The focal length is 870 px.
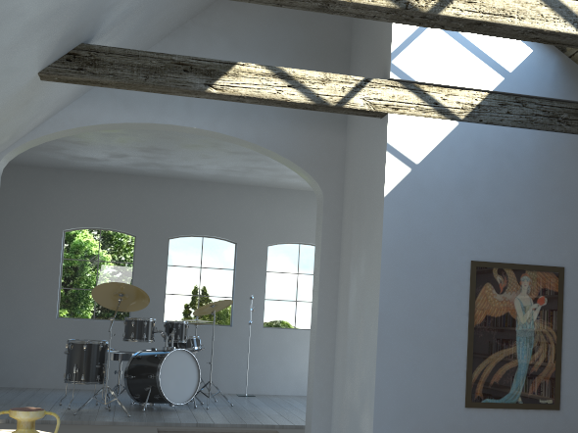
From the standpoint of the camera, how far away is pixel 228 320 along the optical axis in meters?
12.3

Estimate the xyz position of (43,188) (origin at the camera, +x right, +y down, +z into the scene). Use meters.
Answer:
(-3.28, -0.37, 11.98)

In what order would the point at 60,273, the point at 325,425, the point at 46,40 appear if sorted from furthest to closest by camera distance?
1. the point at 60,273
2. the point at 325,425
3. the point at 46,40

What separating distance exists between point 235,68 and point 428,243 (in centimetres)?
181

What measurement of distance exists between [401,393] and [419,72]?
228 centimetres

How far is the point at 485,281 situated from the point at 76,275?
7.28 m

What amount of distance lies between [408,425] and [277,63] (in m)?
3.22

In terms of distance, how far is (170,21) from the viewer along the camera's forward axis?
6.90 meters

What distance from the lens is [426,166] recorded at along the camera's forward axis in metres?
6.17

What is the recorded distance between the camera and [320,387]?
7.15 metres

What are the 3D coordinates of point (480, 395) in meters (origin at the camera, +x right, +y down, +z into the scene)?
(1.36, 1.27, 6.06)

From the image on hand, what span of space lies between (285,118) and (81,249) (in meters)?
5.65

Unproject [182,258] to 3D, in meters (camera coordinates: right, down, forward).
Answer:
(-1.48, 0.59, 12.30)

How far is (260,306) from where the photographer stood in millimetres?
12319

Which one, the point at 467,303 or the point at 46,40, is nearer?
the point at 46,40

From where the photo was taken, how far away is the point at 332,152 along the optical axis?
7.37 metres

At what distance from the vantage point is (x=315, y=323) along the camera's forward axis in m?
7.24

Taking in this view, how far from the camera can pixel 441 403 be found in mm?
6004

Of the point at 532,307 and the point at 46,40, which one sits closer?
the point at 46,40

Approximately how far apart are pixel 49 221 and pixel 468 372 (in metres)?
7.47

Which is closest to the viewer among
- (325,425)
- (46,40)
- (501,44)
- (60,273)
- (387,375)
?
(46,40)

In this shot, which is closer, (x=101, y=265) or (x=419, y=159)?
(x=419, y=159)

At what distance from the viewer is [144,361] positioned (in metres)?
9.81
